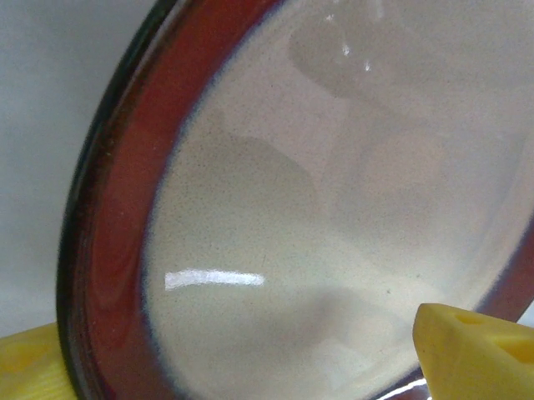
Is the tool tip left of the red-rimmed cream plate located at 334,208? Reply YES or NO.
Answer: YES
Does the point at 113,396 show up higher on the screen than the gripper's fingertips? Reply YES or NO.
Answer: NO
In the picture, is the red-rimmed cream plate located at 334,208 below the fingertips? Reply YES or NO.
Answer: NO
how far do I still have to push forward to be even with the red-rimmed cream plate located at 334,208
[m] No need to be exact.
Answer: 0.04
